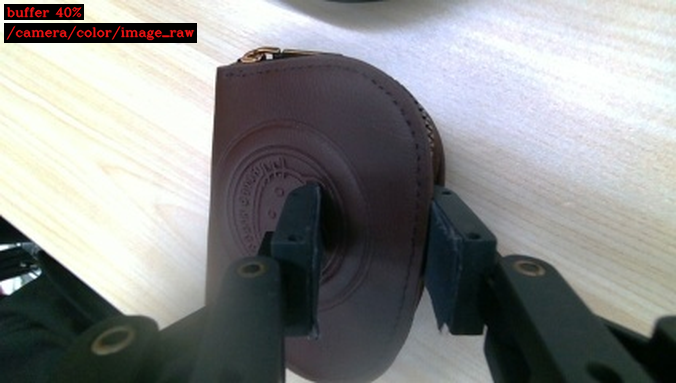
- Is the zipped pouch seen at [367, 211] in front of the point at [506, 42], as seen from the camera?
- yes
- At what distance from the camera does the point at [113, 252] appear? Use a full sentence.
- The depth at the point at [113, 252] is 19.0 cm.
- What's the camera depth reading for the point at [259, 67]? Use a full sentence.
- The point at [259, 67] lies at roughly 9.8 cm from the camera.
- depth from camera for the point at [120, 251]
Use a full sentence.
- The camera's distance to the point at [120, 251] comes out to 18.9 cm.
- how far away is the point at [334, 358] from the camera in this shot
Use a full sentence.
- The depth at the point at [334, 358] is 10.5 cm.
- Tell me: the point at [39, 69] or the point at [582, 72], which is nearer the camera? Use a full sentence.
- The point at [39, 69] and the point at [582, 72] differ in depth, and the closer of them is the point at [582, 72].
